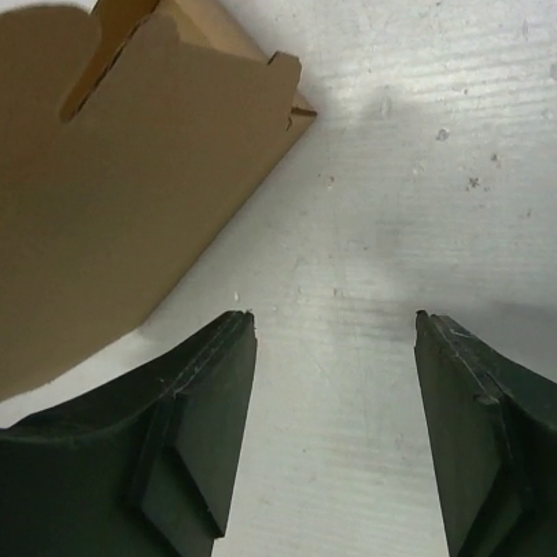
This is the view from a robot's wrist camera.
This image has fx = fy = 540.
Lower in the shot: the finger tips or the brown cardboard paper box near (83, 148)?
the finger tips

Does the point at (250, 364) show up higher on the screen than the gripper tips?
no

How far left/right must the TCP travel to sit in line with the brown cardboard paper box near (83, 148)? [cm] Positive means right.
-5.0

